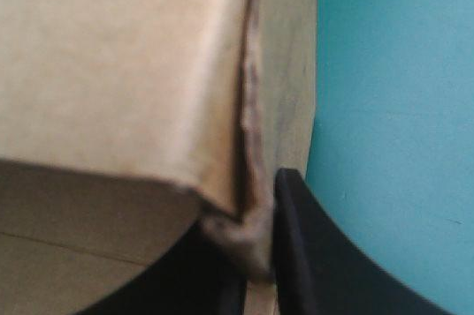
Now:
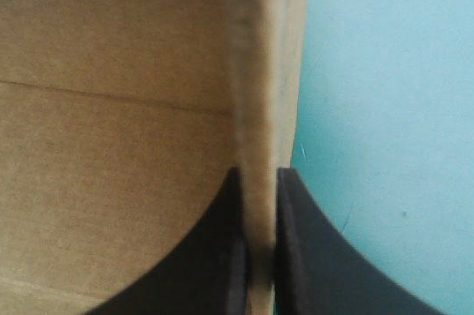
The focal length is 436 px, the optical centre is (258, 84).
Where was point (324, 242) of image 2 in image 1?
on the gripper
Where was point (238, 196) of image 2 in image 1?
on the gripper
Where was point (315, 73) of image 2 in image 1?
out of view
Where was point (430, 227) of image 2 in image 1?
out of view
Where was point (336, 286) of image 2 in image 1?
on the gripper
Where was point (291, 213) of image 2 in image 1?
on the gripper
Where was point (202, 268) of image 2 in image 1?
on the gripper
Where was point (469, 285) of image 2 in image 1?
out of view
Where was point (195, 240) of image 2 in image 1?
on the gripper
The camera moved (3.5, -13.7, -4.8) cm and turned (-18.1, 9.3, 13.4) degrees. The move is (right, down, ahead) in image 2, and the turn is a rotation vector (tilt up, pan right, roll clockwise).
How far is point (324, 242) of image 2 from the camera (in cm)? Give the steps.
In image 1: it moves with the camera, so can't triangulate
Estimated depth ≈ 8.2 cm
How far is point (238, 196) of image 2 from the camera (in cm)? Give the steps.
In image 1: it moves with the camera, so can't triangulate
Estimated depth ≈ 10.0 cm
